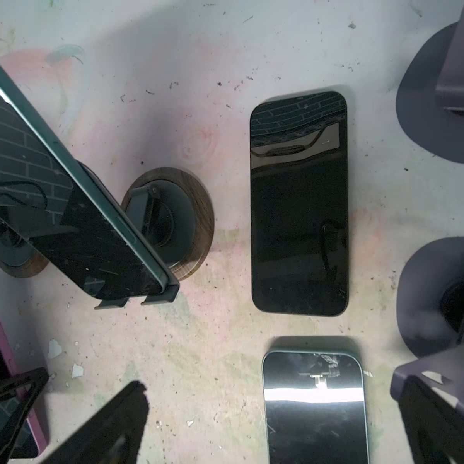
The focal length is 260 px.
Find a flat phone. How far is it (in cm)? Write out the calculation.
Location: (298, 201)
Endpoints: (250, 204), (348, 203)
Apparent span = sqrt((348 - 250)^2 + (204 - 203)^2) = 98 px
Physical span ≈ 7.2 cm
Depth = focal length * physical span / apparent span = 260 * 7.2 / 98 = 19.1 cm
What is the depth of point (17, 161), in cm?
12.5
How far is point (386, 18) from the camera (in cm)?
18.3
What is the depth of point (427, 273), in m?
0.174
